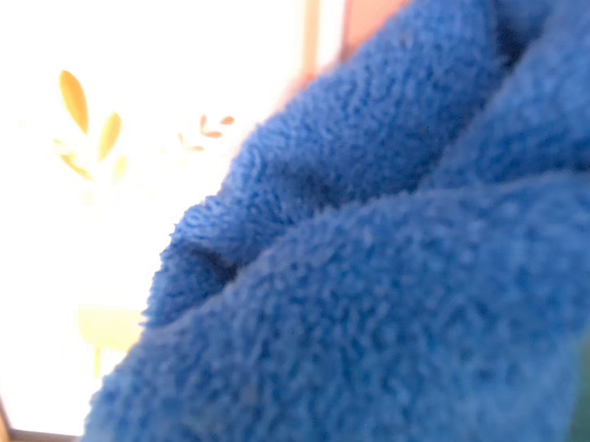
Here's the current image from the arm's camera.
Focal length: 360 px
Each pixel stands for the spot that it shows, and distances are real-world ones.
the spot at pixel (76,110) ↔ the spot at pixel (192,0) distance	37 mm
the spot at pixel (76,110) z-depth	93 mm
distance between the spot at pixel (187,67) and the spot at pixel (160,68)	6 mm
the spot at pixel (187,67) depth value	87 mm
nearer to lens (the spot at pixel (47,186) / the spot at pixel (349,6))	The spot at pixel (349,6)
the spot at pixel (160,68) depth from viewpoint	87 mm
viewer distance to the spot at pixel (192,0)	82 mm
